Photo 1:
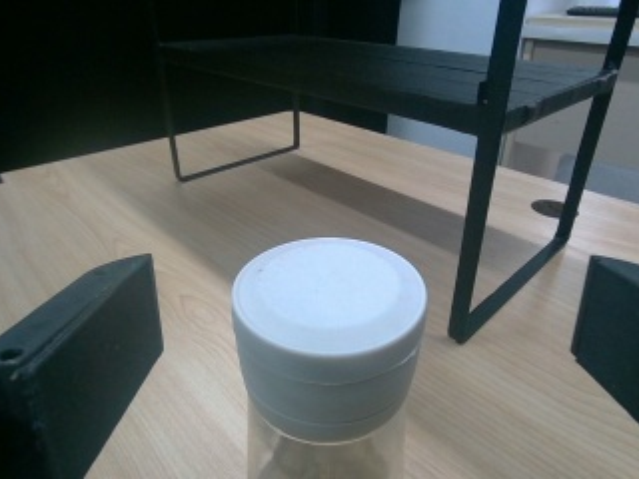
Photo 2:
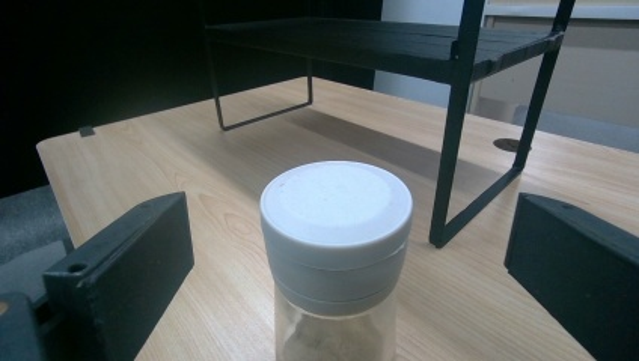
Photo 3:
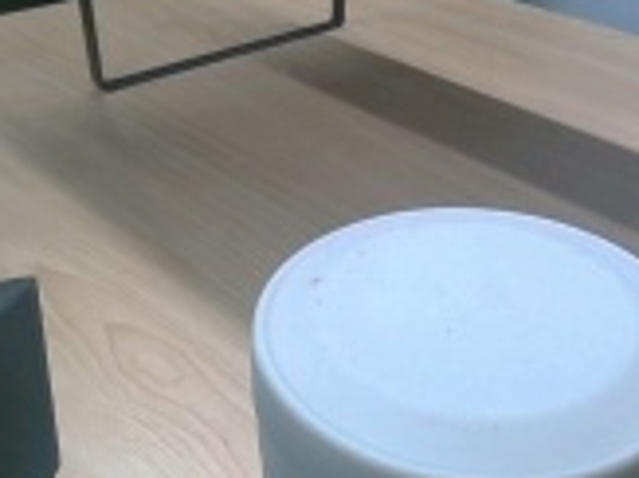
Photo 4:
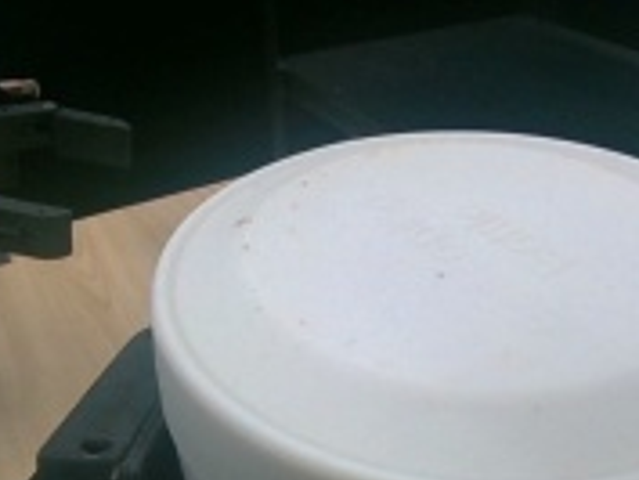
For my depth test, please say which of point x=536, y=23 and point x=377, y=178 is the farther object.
Point x=536, y=23 is further away.
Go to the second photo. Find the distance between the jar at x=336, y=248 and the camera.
The camera is 11.2 cm from the jar at x=336, y=248.
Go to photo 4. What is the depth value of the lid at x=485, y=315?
Roughly 5.9 cm.
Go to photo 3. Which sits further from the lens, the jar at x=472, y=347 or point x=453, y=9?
Point x=453, y=9 lies farther out.
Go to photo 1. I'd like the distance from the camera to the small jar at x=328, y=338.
Looks like 12.0 cm.
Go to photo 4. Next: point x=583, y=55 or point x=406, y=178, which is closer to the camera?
Point x=406, y=178 is closest.
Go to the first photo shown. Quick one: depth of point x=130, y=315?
8.2 cm, roughly.
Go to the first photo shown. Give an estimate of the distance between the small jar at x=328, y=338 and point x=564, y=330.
Looks like 30.0 cm.
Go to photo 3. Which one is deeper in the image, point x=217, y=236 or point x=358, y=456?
Point x=217, y=236 is more distant.
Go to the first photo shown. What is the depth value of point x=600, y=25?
Around 121.4 cm.
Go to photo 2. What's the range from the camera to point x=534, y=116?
Point x=534, y=116 sits about 41.1 cm away.
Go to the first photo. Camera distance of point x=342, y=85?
33.2 cm.
